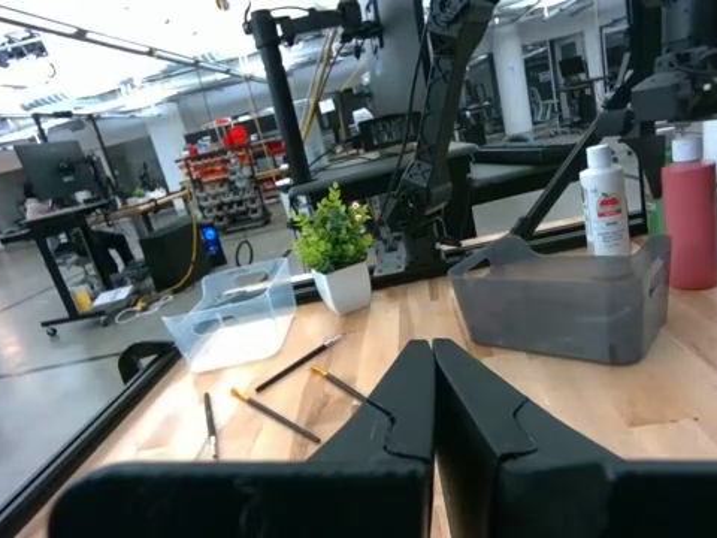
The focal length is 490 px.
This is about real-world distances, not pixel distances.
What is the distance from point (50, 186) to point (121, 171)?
1205mm

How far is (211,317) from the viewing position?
646 millimetres

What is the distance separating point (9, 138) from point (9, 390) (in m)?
2.91

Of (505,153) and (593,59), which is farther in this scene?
(593,59)

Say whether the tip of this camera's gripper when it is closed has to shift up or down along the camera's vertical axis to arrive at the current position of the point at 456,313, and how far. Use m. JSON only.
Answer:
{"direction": "down", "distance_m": 0.036}

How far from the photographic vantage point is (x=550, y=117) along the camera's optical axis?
409.0cm

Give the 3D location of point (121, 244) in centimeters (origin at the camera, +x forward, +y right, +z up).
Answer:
(425.1, -202.0, 21.0)

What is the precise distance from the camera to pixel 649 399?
1.186 ft

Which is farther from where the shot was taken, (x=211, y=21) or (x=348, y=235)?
(x=211, y=21)

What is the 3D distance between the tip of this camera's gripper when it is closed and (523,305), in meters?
0.39

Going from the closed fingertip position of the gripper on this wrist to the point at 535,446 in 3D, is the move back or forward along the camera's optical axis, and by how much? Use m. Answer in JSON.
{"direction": "back", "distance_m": 0.049}

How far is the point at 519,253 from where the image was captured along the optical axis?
1.748ft

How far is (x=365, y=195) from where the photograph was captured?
1.00 m

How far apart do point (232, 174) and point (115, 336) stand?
191.8 centimetres

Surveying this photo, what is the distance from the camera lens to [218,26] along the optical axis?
459.5 cm

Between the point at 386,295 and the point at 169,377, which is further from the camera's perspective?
the point at 386,295

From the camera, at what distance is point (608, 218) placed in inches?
18.85

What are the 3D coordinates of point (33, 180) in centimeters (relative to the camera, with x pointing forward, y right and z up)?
(362.5, -234.9, 64.3)

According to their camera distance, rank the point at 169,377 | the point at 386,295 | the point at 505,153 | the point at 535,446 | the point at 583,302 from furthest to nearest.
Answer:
the point at 505,153
the point at 386,295
the point at 169,377
the point at 583,302
the point at 535,446

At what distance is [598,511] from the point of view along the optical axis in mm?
36

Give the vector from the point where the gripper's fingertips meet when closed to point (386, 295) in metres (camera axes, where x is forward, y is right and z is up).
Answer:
(0.626, 0.026, -0.020)

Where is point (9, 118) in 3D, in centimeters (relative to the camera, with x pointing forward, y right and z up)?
(468.4, -324.9, 140.1)

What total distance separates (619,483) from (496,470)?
2.7 centimetres

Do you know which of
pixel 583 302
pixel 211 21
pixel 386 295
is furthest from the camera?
pixel 211 21

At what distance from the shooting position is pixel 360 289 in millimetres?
702

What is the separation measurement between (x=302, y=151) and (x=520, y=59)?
3621 mm

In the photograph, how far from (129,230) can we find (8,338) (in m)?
1.31
